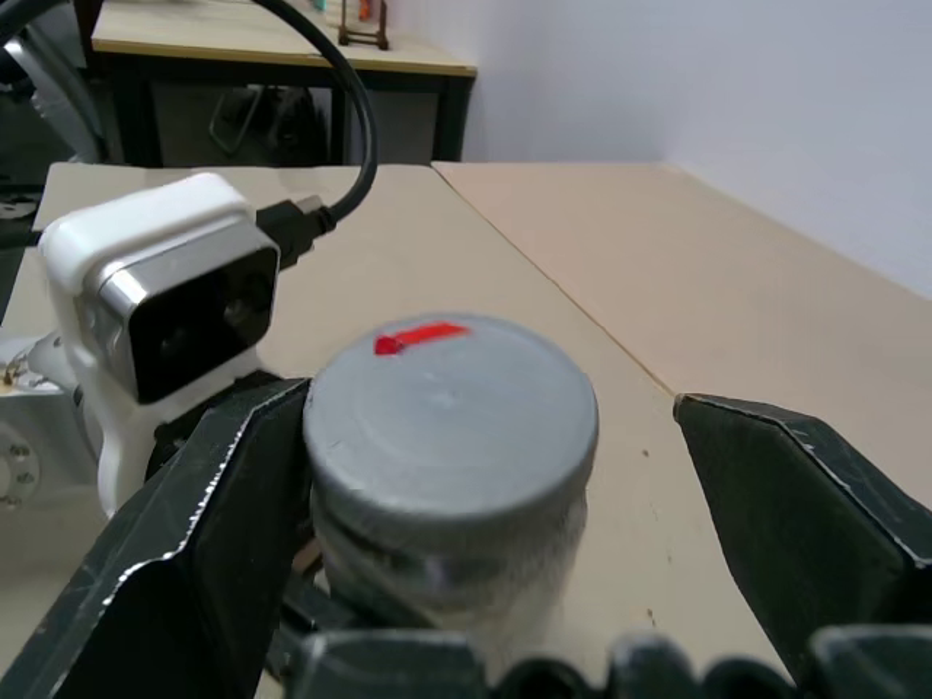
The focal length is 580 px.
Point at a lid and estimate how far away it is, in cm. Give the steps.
Position in the image: (447, 415)
Edges: (305, 431), (596, 431)
Size in the image = 596 - 305 = 291 px
Physical size: about 4.4 cm
Depth = focal length * physical size / size in the image = 580 * 4.4 / 291 = 8.8 cm
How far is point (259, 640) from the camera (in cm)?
7.0
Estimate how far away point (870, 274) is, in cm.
63.7
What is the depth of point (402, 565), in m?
0.081
